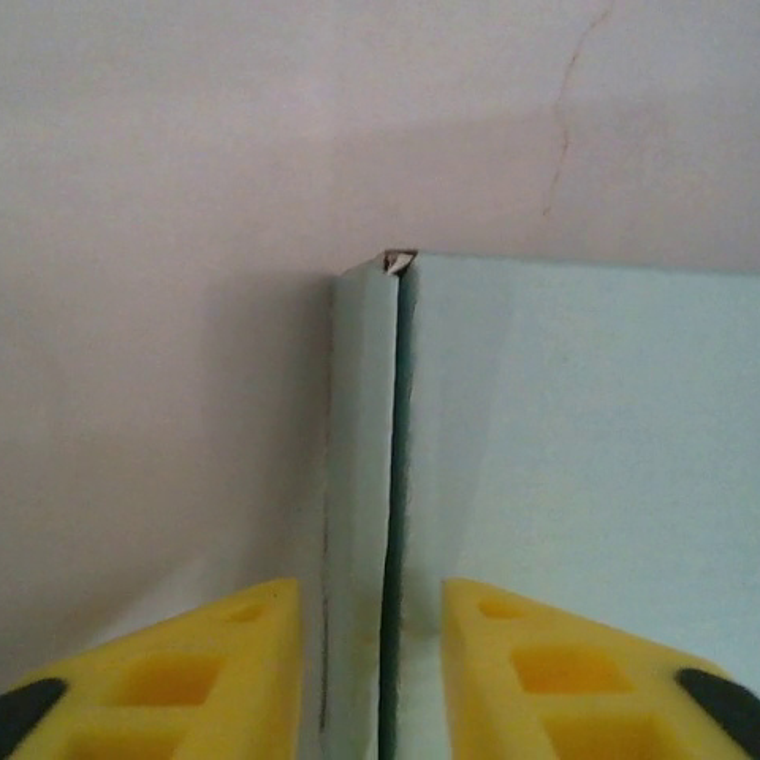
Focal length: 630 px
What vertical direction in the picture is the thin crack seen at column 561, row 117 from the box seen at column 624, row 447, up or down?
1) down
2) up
2)
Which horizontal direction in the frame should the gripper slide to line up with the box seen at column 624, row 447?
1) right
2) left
1)
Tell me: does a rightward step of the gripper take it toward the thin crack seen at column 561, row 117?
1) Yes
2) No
1)
